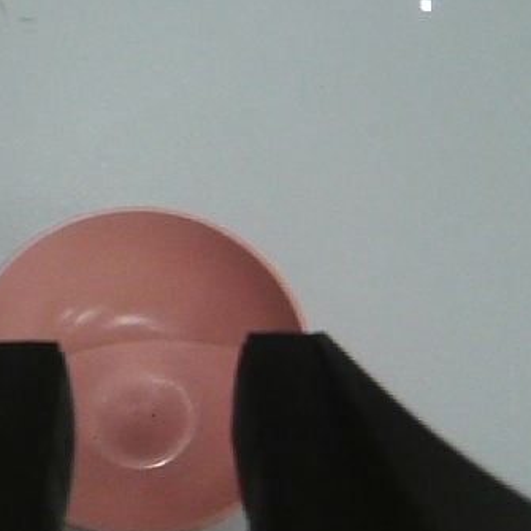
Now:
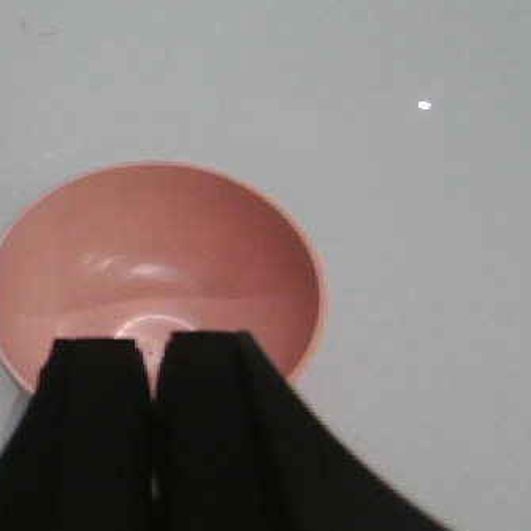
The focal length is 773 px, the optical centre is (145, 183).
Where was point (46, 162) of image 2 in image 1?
[29, 182]
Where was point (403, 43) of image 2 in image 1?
[400, 49]
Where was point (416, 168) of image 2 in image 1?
[406, 200]
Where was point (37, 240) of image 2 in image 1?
[20, 290]
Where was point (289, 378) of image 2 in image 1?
hidden
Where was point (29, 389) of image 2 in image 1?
hidden
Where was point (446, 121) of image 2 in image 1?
[439, 144]
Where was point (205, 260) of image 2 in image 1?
[191, 307]
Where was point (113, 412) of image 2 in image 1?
on the gripper
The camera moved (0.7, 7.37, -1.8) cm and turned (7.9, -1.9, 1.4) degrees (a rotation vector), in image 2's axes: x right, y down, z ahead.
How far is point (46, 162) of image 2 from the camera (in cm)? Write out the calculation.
In image 1: (29, 182)
Lens distortion: small
With the camera's turn undone = (29, 182) rotated by (-7.9, 1.9, -1.4) degrees = (55, 292)
Parallax in y = 292 - 162 = 130 px
Pixels from centre = 292 - 183 = 109 px
Depth = (focal length × move down - pixels from centre × move ahead) / parallax = (773 × 7.37 - 109 × (-1.8)) / 130 = (5697.01 - (-196.2)) / 130 = 5893.21 / 130 = 45.3 cm
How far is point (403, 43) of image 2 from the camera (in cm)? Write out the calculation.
In image 1: (400, 49)
Lens distortion: small
With the camera's turn undone = (400, 49) rotated by (-7.9, 1.9, -1.4) degrees = (423, 150)
Parallax in y = 150 - 43 = 107 px
Pixels from centre = 150 - 183 = -33 px
Depth = (focal length × move down - pixels from centre × move ahead) / parallax = (773 × 7.37 - (-33) × (-1.8)) / 107 = (5697.01 - 59.4) / 107 = 5637.61 / 107 = 52.7 cm
